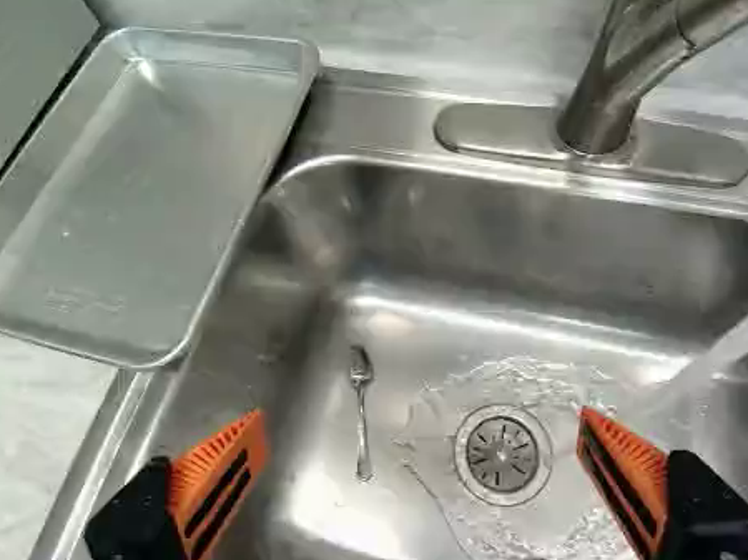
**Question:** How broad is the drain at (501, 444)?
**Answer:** 0.106 m

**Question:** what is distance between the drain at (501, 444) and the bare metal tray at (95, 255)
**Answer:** 0.419 m

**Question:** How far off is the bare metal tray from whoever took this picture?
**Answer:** 0.300 m

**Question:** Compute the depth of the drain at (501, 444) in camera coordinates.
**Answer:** 0.445 m

